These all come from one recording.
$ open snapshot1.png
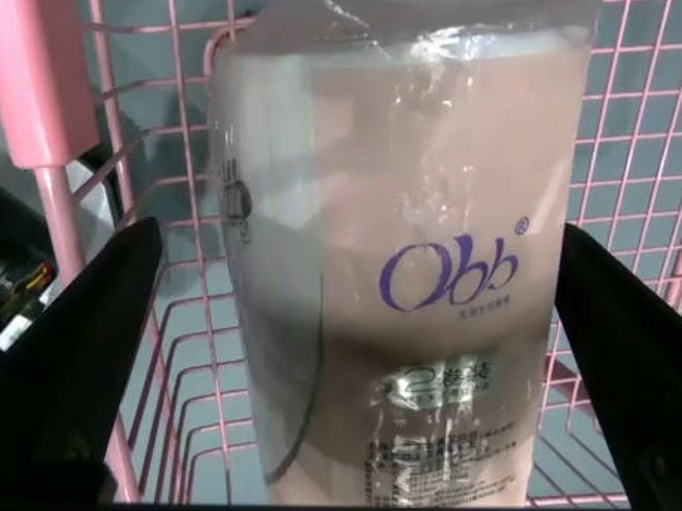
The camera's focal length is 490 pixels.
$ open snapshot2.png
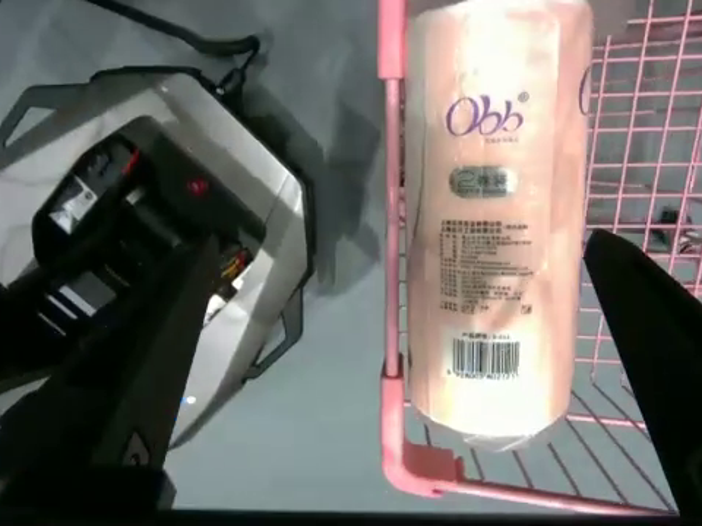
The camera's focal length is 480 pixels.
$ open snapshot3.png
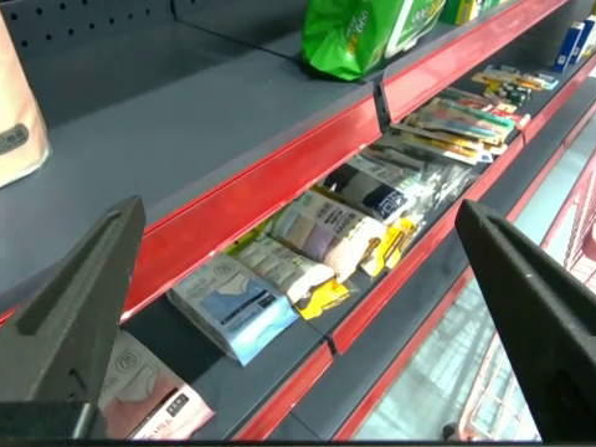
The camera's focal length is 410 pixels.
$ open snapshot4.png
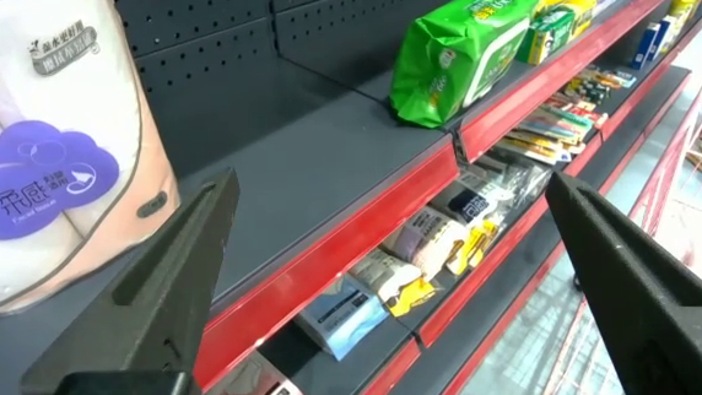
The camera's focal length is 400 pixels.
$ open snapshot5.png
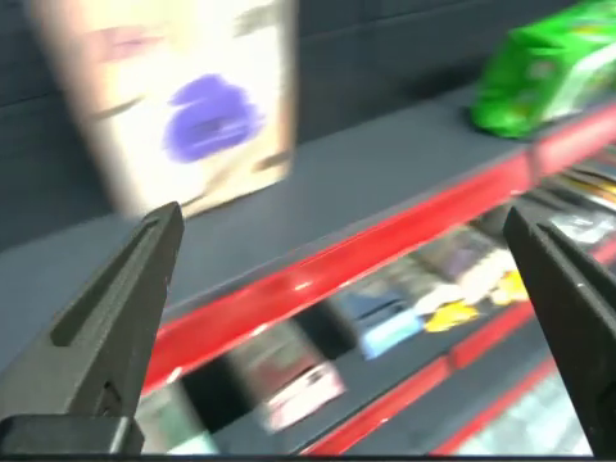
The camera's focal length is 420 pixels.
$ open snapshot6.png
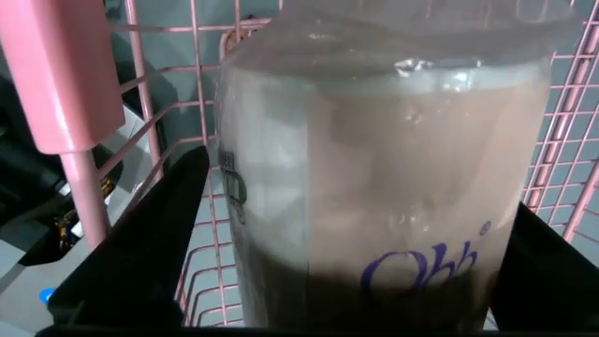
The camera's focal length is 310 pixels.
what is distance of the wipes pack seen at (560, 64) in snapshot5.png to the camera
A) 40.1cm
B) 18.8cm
A

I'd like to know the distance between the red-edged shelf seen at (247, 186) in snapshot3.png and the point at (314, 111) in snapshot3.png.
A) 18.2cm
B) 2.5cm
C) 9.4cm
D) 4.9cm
C

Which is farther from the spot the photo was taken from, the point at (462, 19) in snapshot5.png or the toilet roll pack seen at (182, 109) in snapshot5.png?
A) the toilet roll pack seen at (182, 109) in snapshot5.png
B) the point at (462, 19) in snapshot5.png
B

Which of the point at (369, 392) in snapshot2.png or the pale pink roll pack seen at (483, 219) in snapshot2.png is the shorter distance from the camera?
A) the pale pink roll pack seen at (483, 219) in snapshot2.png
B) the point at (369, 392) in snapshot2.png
A

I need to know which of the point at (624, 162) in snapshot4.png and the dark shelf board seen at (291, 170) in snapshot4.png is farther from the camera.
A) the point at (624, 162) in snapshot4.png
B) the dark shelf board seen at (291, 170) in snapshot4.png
A

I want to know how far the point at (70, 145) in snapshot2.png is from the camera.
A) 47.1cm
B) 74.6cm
B

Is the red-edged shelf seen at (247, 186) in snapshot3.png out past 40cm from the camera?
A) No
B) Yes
A

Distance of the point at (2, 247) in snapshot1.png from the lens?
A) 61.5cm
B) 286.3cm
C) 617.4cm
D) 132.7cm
A

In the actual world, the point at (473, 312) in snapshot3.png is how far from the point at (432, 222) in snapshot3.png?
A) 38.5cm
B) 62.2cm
B

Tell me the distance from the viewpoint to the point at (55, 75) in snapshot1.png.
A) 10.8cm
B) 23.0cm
A

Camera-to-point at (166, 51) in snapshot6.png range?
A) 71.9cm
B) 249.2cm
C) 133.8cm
A

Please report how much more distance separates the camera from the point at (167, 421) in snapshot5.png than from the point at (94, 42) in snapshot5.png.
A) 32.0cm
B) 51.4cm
A

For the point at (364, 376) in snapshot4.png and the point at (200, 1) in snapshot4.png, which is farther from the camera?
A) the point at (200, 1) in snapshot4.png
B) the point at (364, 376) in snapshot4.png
B

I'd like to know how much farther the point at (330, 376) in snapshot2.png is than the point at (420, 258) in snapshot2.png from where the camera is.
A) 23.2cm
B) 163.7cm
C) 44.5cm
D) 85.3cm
D

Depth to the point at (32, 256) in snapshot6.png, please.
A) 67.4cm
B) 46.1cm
A

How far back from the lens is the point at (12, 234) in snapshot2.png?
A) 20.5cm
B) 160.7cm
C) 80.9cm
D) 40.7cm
C

